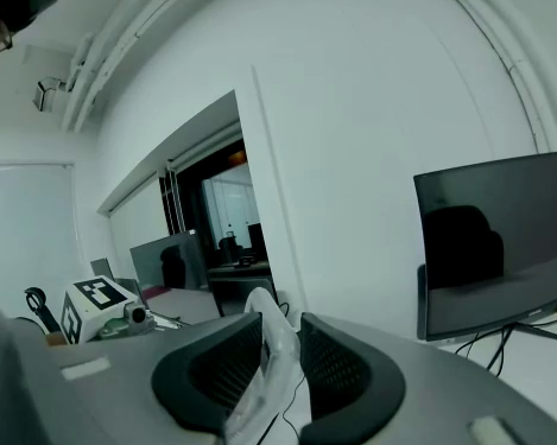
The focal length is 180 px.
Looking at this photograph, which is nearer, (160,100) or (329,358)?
(329,358)

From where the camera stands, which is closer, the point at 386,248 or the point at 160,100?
the point at 386,248

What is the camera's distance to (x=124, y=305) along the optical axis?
16.4cm

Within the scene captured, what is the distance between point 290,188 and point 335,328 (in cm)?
58.6

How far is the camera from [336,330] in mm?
75

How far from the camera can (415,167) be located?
1.530 ft

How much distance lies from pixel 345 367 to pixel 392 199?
0.57 metres

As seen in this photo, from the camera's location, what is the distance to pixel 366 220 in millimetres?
542

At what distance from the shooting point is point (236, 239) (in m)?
1.06

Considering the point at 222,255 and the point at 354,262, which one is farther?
the point at 222,255

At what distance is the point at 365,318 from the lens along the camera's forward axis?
21.87 inches

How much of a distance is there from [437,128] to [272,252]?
715 mm

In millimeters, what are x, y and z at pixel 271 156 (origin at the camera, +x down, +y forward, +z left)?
(-248, 647, 27)

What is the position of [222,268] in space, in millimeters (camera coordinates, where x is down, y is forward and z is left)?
(294, 1095, 357)

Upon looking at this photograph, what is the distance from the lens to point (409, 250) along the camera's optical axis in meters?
0.49

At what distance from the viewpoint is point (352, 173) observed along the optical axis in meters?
0.55

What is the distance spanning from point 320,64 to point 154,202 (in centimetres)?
136.4

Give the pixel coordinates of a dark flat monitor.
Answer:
[511,242]
